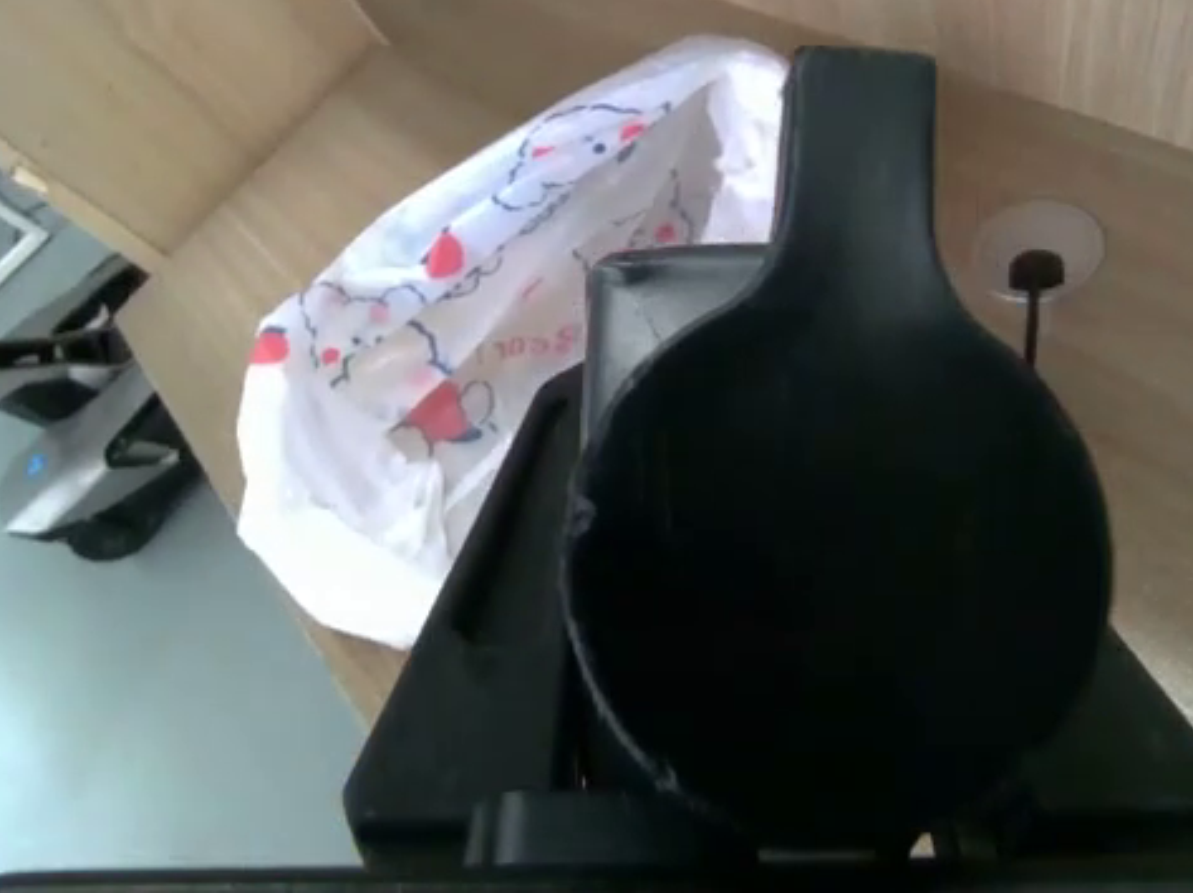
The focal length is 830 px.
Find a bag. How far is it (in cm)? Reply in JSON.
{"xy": [409, 351], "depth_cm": 45.9}
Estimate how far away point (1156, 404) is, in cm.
34.4
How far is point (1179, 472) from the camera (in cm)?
32.9
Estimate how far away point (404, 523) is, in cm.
44.0
